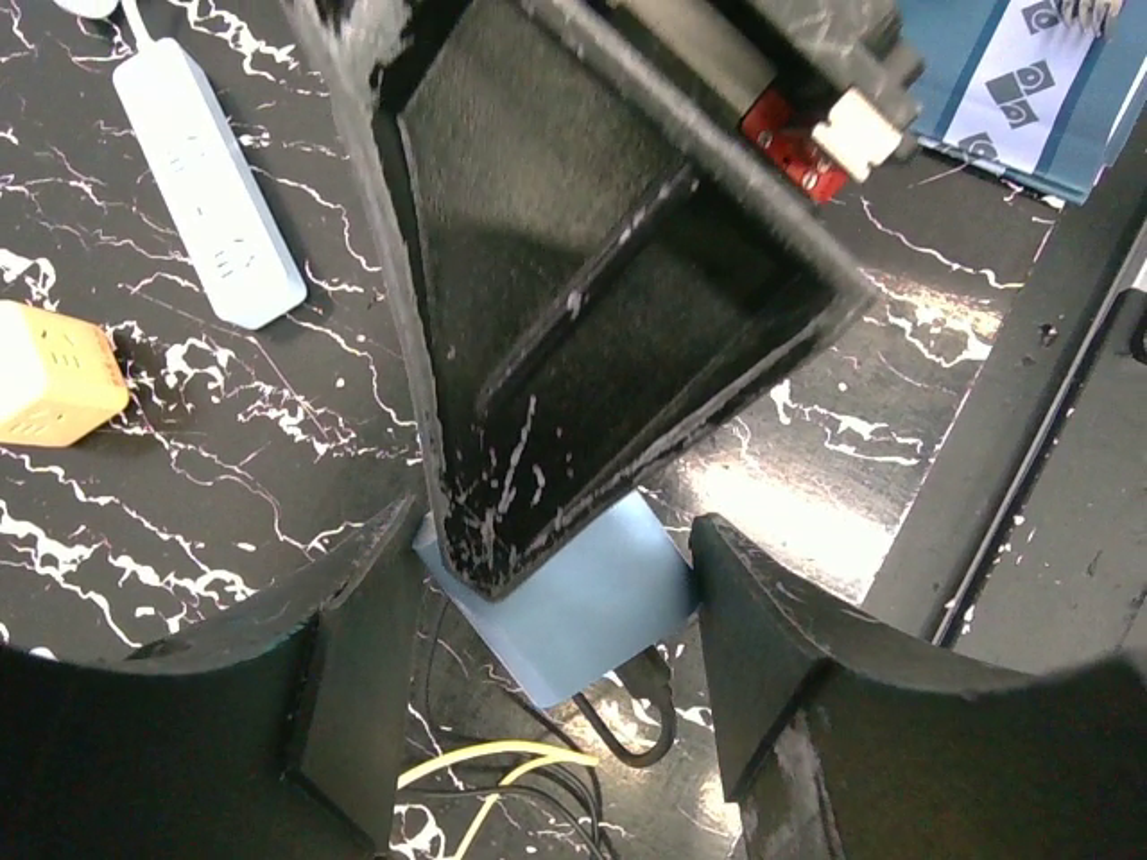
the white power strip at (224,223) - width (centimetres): 5
